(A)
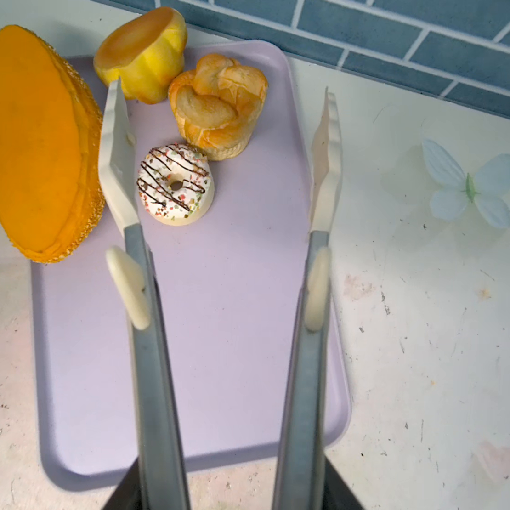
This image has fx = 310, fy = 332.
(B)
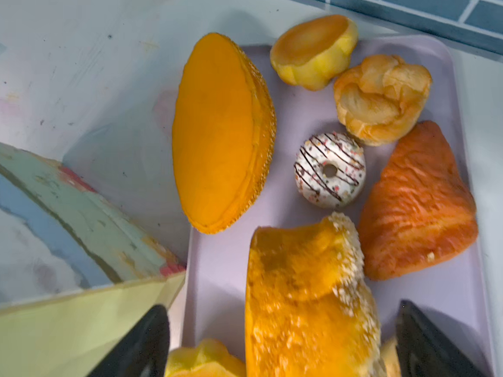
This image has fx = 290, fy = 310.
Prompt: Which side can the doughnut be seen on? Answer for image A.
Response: left

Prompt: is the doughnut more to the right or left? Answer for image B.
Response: right

